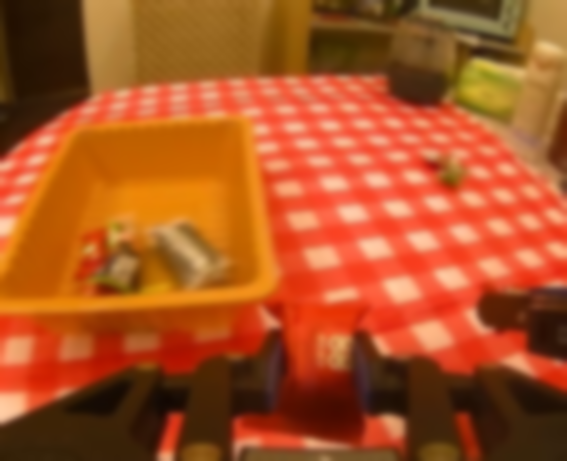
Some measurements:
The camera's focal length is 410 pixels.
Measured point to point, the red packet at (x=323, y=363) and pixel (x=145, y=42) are 126.9 cm apart.
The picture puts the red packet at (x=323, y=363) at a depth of 13.4 cm.
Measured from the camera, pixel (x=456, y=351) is 28.6 cm away.
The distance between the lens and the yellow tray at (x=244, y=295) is 24.3 cm.
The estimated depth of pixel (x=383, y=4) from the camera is 118.6 cm.
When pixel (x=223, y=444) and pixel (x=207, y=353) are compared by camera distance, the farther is pixel (x=207, y=353).
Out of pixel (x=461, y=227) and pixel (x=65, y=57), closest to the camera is pixel (x=461, y=227).
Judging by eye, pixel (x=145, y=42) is 113.2 cm from the camera.
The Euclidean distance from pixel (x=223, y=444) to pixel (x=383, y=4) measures 141.9 cm.
